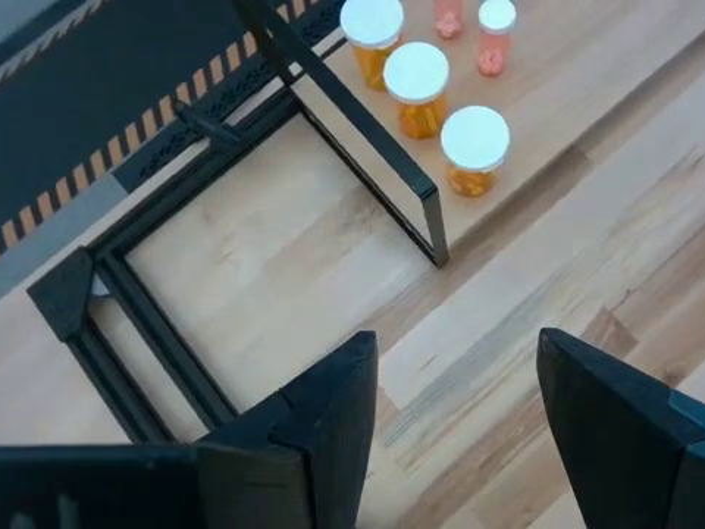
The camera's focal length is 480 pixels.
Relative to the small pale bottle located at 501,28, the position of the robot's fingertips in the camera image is lower.
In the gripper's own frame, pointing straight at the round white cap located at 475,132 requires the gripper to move up.
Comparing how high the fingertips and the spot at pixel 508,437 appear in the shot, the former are higher.
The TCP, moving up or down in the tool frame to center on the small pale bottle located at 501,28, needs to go 10.1 centimeters up.
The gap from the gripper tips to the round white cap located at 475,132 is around 23.6 centimeters.
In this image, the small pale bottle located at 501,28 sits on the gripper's right.
